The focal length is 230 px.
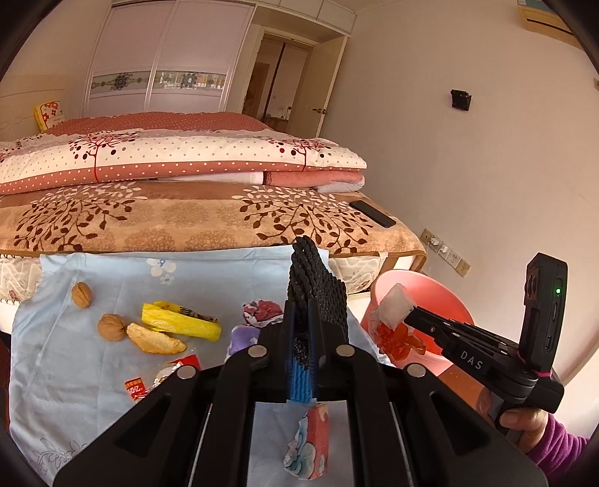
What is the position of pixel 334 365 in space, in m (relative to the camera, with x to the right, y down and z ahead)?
(0.012, 0.043, 0.075)

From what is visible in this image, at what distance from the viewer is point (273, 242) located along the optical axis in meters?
0.466

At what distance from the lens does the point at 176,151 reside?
0.492 meters

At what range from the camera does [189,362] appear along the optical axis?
0.599ft

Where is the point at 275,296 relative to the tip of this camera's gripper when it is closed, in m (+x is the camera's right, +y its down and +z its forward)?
(-0.037, 0.039, 0.207)

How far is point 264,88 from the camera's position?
2834 mm

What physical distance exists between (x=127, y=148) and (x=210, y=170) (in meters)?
0.252

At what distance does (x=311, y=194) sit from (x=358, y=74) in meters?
2.030

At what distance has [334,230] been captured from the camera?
1.807 ft

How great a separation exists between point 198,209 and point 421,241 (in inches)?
55.97

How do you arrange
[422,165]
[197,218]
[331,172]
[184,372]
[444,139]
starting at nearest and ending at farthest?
[184,372], [197,218], [331,172], [444,139], [422,165]

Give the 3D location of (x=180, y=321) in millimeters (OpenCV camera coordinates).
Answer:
(-131, 82, 219)

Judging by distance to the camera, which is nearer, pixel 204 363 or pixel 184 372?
pixel 184 372

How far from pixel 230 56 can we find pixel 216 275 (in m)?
2.548

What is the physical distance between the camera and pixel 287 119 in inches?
128.04

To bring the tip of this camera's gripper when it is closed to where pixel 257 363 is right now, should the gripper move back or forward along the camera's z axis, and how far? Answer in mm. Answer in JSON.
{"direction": "back", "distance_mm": 57}

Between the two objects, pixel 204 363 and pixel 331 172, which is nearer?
pixel 204 363

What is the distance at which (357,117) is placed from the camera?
1.939m

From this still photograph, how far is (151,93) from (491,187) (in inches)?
118.51

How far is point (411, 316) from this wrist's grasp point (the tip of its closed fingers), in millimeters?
122

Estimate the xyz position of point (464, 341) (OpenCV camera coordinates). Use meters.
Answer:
(0.109, 0.063, 0.116)

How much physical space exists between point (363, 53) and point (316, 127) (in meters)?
1.092

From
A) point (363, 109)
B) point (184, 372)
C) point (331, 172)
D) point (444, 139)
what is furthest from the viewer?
point (363, 109)

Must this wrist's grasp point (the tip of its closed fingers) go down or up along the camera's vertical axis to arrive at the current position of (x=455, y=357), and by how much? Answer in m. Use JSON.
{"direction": "down", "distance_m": 0.040}

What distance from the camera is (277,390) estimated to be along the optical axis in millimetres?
66

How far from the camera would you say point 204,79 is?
1.780 meters

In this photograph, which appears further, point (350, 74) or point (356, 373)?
point (350, 74)
